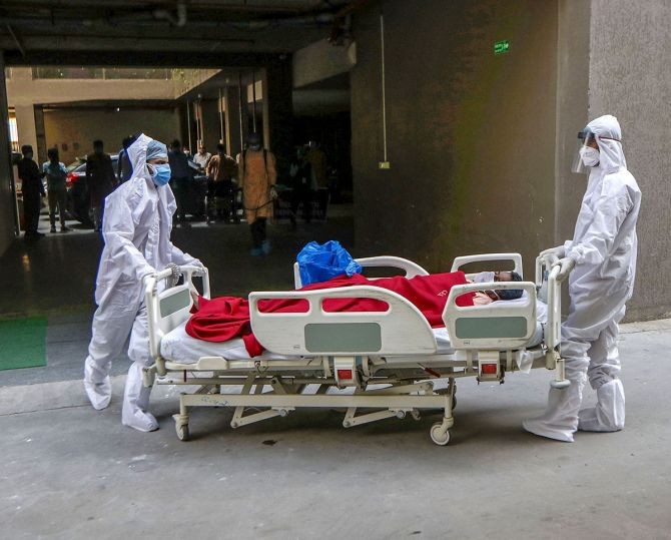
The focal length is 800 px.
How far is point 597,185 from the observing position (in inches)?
177

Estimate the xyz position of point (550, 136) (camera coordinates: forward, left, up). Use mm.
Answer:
(6926, -1869, 1159)

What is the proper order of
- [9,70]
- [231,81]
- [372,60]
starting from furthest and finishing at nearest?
[9,70], [231,81], [372,60]

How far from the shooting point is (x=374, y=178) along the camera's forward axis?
420 inches

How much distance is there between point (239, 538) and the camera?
11.3 ft

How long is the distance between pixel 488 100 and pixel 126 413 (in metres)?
4.76

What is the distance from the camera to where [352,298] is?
417 centimetres

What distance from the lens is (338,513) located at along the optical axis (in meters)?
3.66

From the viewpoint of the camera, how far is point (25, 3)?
10.3 metres

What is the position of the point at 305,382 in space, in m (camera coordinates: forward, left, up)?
(4.57, 0.17, -0.64)

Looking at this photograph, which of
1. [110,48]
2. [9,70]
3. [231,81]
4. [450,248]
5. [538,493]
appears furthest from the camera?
[9,70]

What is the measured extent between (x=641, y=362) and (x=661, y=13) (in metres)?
3.01

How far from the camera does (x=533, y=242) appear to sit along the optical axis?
23.7ft

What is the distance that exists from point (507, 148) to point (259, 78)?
10725mm

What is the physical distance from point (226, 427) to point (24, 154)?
1112cm

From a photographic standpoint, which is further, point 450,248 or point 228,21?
point 228,21

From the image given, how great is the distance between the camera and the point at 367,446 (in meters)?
4.46

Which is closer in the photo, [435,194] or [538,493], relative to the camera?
[538,493]

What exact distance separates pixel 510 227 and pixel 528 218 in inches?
12.5

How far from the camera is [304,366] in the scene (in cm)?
422

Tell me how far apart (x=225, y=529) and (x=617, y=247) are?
2573 mm

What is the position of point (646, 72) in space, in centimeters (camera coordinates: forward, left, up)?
(676, -264, 168)

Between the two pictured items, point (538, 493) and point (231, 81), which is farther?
point (231, 81)
